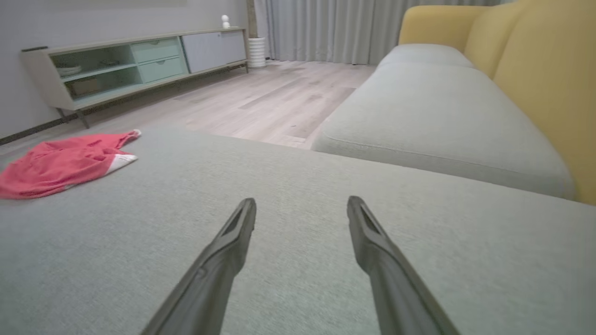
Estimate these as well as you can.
Measured point to point, the spot at (418, 15) and the low cabinet @ (131, 64) are 2.50 meters apart.
Measured from the camera, the low cabinet @ (131, 64) is 1.69 meters away.
In this image, the depth of the spot at (333, 51) is roughly 3.30 meters.
The estimated distance from the spot at (335, 25) to the spot at (333, 51) is 0.32 meters.
The estimated depth of the spot at (278, 289) from the camera is 0.20 meters.
Along the camera's viewing axis, the spot at (151, 191) is 0.32 meters out.
From the viewpoint of this photo, the spot at (442, 294) is 0.19 meters away.
From the lens, the spot at (335, 25) is about 3.13 meters away.
